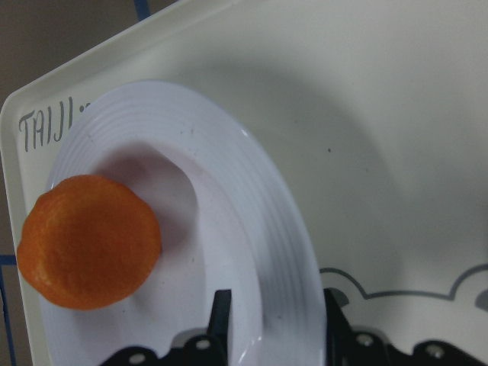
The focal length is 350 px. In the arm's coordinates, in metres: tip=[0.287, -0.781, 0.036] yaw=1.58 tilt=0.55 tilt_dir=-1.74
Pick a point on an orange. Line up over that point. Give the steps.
Orange: at (88, 249)
Where the gripper would land: (272, 313)
Error right in the picture ≈ -0.077 m
Error up in the picture ≈ 0.029 m
Picture right, in the arm's axes = (cos(yaw), sin(yaw)) = (cos(1.58), sin(1.58)) = (-0.009, 1.000)
Picture up, in the arm's axes = (-sin(yaw), cos(yaw)) = (-1.000, -0.009)
Move = error right × picture right + error up × picture up = -0.077 × (-0.009, 1.000) + 0.029 × (-1.000, -0.009) = (-0.028, -0.077) m
Goal = tip + move = (0.287, -0.781) + (-0.028, -0.077) = (0.259, -0.858) m
Distance to move = √((-0.028)² + (-0.077)²) = 0.082 m
Lined up before moving (within 0.02 m)? 0.082 ≥ 0.02, so no
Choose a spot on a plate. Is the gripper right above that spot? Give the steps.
Plate: at (155, 136)
Where the gripper would land: (272, 313)
Error right in the picture ≈ -0.051 m
Error up in the picture ≈ 0.081 m
Picture right, in the arm's axes = (cos(yaw), sin(yaw)) = (cos(1.58), sin(1.58)) = (-0.009, 1.000)
Picture up, in the arm's axes = (-sin(yaw), cos(yaw)) = (-1.000, -0.009)
Move = error right × picture right + error up × picture up = -0.051 × (-0.009, 1.000) + 0.081 × (-1.000, -0.009) = (-0.081, -0.052) m
Goal = tip + move = (0.287, -0.781) + (-0.081, -0.052) = (0.206, -0.833) m
Distance to move = √((-0.081)² + (-0.052)²) = 0.096 m
Lined up (within 0.02 m)? 0.096 ≥ 0.02, so no
